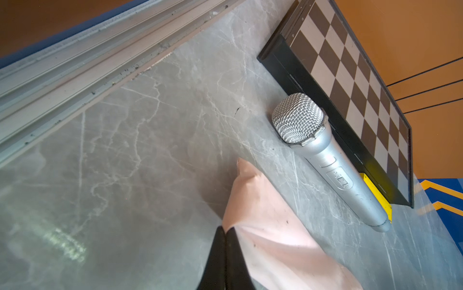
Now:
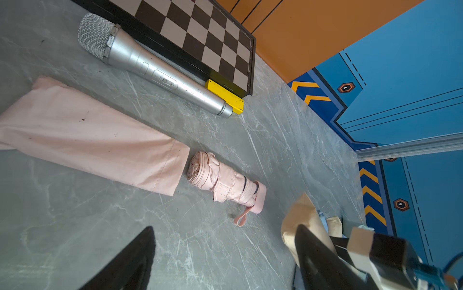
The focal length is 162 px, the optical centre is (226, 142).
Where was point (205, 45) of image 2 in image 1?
[376, 135]
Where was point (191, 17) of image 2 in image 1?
[367, 100]
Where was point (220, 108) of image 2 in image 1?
[381, 222]
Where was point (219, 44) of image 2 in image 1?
[386, 135]
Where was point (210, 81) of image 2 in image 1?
[365, 176]
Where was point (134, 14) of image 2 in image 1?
[329, 95]
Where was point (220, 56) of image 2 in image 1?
[387, 151]
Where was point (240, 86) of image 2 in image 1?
[403, 193]
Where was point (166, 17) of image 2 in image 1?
[350, 99]
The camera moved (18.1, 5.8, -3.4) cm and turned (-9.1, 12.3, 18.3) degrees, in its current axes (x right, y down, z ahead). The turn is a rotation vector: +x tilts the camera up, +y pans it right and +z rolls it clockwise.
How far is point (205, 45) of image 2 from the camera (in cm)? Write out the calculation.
Match in image 1: (376, 135)
Lens distortion: small, but non-square pixels can throw off triangulation
Depth by eye ≈ 29.5 cm
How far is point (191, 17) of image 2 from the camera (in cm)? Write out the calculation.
Match in image 1: (367, 100)
Lens distortion: small, but non-square pixels can throw off triangulation
Depth by eye ≈ 28.9 cm
